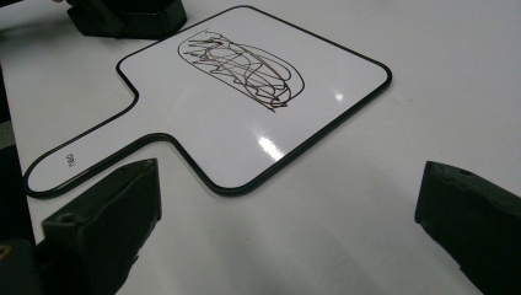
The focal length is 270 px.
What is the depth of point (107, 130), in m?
0.196
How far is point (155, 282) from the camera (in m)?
0.128
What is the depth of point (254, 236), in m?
0.136
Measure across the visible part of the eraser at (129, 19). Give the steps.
Actual span ≈ 12.7 cm
Opposite edges: (71, 19), (186, 19)
Span in pixels = 186 - 71 = 115 px
